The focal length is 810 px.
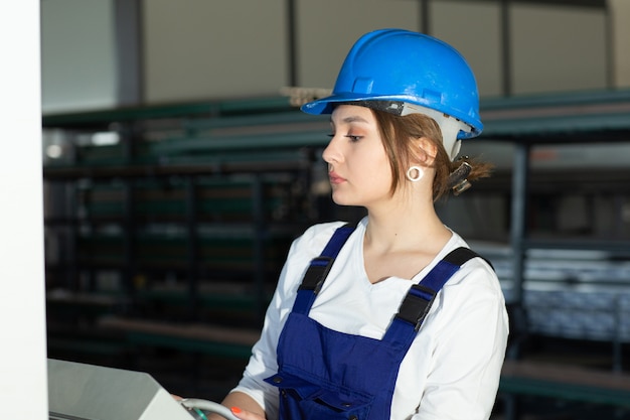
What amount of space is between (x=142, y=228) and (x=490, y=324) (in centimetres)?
468

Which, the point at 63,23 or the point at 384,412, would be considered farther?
the point at 63,23

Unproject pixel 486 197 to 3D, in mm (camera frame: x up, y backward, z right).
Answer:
(125, -8406, 1773)

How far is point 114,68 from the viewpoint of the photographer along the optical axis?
270 inches

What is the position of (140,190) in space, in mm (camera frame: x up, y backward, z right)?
(132, -5613, -1205)

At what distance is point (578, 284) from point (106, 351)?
3.04 meters

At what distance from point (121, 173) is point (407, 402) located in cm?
409

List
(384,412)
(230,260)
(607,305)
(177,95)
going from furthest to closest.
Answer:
(177,95)
(230,260)
(607,305)
(384,412)

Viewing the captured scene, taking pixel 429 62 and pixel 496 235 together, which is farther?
pixel 496 235

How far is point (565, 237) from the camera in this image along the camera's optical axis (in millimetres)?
4719

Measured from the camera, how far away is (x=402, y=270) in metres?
1.30

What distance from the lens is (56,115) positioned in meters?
5.63

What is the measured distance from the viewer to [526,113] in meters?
3.30

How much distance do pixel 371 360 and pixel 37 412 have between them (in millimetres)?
617

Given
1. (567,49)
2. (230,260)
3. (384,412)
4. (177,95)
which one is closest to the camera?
(384,412)

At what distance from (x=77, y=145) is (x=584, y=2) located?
5766mm

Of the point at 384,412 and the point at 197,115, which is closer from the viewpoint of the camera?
the point at 384,412

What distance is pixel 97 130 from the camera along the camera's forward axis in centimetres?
650

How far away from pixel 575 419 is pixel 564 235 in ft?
6.18

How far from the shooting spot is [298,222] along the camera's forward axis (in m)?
4.55

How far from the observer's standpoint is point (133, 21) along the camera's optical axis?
669 centimetres

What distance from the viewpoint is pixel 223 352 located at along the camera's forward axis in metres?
4.11

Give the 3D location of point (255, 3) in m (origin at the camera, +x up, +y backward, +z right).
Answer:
(1.77, -6.99, -0.51)
